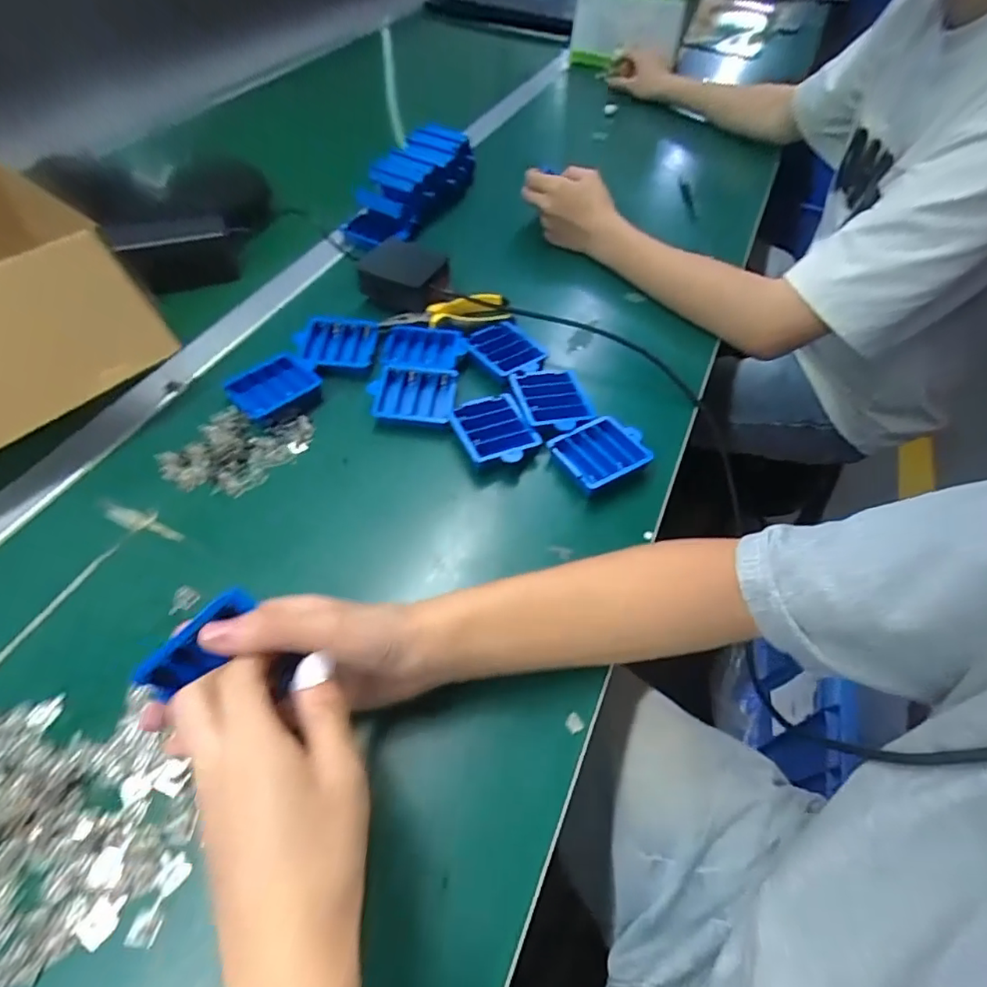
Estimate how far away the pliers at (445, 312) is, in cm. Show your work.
Edge pixels: (379, 325), (509, 304)
True size parallel to the image plane ≈ 13.9 cm
Size in pixels = √((509 − 379)² + (325 − 304)²) = 132 px
Focal length ≈ 540 px
Distance = focal length × true size / size in pixels = 540 × 13.9 / 132 = 56.9 cm
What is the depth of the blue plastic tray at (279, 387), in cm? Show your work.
Edge pixels: (237, 408), (314, 369)
True size parallel to the image plane ≈ 8.1 cm
Size in pixels = √((314 − 237)² + (408 − 369)²) = 86 px
Distance = focal length × true size / size in pixels = 540 × 8.1 / 86 = 50.9 cm
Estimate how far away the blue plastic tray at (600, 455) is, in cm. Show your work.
Edge pixels: (565, 470), (639, 432)
True size parallel to the image plane ≈ 7.2 cm
Size in pixels = √((639 − 565)² + (470 − 432)²) = 83 px
Distance = focal length × true size / size in pixels = 540 × 7.2 / 83 = 46.8 cm
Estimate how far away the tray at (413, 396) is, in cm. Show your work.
Edge pixels: (370, 391), (455, 397)
True size parallel to the image plane ≈ 8.0 cm
Size in pixels = √((455 − 370)² + (397 − 391)²) = 85 px
Distance = focal length × true size / size in pixels = 540 × 8.0 / 85 = 50.8 cm
